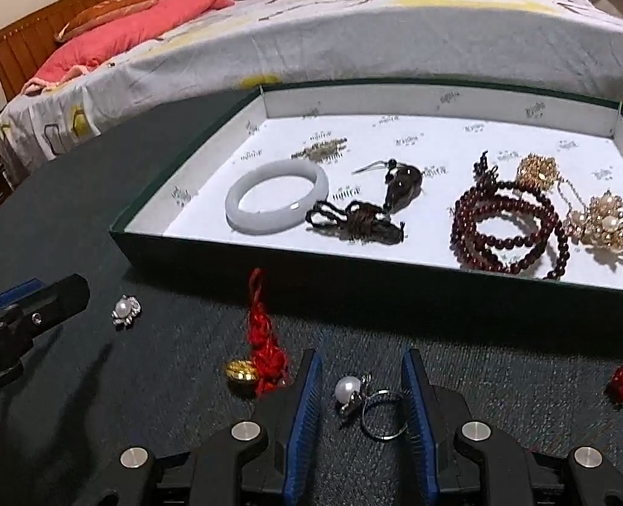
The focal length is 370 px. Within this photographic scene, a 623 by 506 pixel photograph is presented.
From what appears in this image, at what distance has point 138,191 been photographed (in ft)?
1.047

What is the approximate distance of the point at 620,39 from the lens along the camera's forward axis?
0.290m

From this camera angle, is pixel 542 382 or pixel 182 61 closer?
pixel 542 382

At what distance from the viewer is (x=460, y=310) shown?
140 mm

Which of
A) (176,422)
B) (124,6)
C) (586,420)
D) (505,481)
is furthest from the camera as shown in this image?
(124,6)

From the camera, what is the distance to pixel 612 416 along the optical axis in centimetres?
9.8

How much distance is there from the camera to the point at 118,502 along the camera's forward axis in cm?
5.4

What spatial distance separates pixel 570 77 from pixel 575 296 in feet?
1.360

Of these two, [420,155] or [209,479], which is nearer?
[209,479]

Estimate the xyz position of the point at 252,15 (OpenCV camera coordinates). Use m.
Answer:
(-0.155, -0.548, 0.731)

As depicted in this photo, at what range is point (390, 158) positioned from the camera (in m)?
0.250

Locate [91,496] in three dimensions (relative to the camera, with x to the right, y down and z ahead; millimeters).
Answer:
(-48, 48, 54)

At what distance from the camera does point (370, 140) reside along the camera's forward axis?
274 mm

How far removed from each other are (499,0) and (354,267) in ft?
1.853

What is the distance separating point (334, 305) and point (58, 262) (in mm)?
252

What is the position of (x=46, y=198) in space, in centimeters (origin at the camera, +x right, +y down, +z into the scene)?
(-35.3, -7.4, 39.6)

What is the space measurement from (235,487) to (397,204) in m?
0.174

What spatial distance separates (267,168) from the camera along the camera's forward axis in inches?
10.17

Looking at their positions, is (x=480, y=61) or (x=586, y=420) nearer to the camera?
(x=586, y=420)

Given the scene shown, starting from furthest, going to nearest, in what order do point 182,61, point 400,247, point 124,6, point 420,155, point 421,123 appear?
1. point 124,6
2. point 182,61
3. point 421,123
4. point 420,155
5. point 400,247

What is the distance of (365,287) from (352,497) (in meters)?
0.083

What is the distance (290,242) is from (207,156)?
0.405 feet

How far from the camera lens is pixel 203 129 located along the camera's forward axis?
409mm
